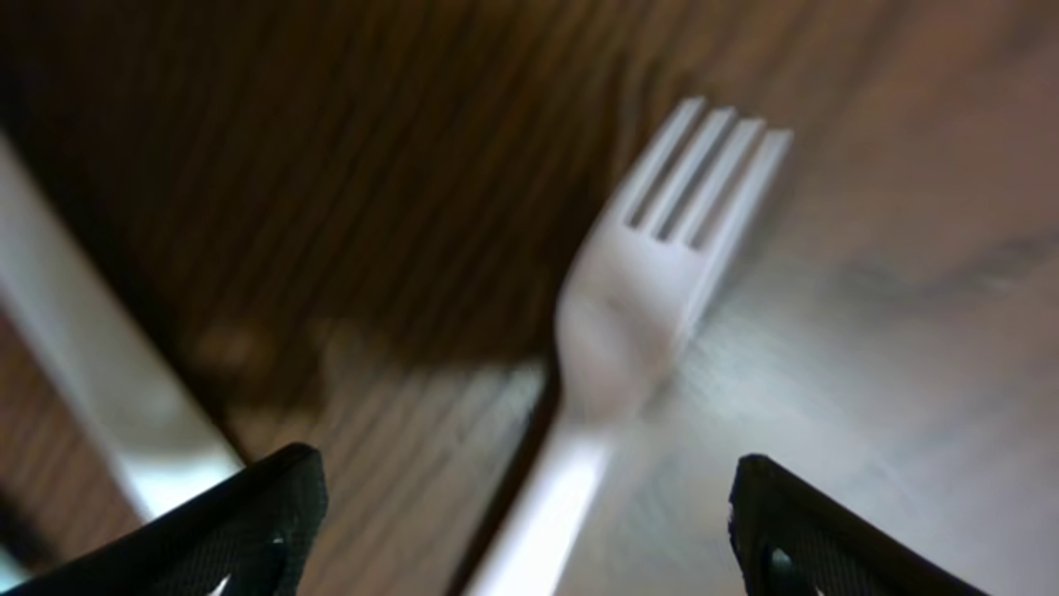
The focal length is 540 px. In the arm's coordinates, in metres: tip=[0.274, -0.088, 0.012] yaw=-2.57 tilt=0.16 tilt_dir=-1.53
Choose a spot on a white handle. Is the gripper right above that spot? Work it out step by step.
White handle: pixel (523, 563)
Spot straight below the gripper: (515, 421)
Offset right in the image ≈ 0.002 m
Offset up in the image ≈ -0.037 m
Image right, in the arm's axes = (cos(yaw), sin(yaw)) = (cos(-2.57), sin(-2.57)) = (-0.841, -0.541)
Image up, in the arm's axes = (-sin(yaw), cos(yaw)) = (0.541, -0.841)
Move = offset right * image right + offset up * image up = 0.002 * (-0.841, -0.541) + (-0.037) * (0.541, -0.841) = (-0.022, 0.030) m
Target = tip + move = (0.274, -0.088) + (-0.022, 0.030) = (0.252, -0.058) m
Distance to move = sqrt((-0.022)^2 + 0.030^2) = 0.037 m
Lined up (within 0.02 m)? 0.037 >= 0.02, so no
